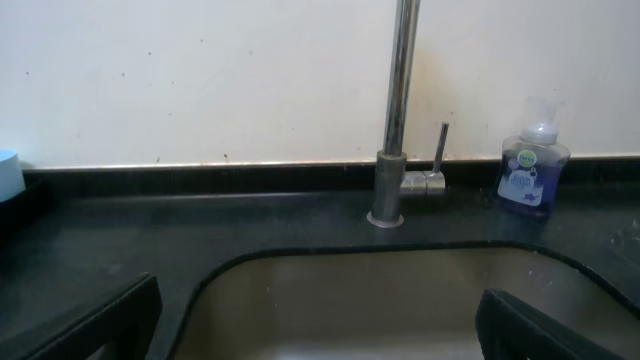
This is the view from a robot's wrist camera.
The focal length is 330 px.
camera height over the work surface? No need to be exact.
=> The camera is at 10 inches.
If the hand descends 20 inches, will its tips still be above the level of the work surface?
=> no
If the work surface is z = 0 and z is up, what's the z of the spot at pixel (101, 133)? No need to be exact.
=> Its height is 4 inches.
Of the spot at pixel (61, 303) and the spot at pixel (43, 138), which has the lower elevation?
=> It's the spot at pixel (61, 303).
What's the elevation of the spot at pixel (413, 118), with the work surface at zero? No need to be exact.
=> It's 4 inches up.
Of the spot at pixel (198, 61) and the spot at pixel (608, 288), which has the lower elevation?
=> The spot at pixel (608, 288) is lower.
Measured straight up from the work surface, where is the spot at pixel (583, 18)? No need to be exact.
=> It's 10 inches up.
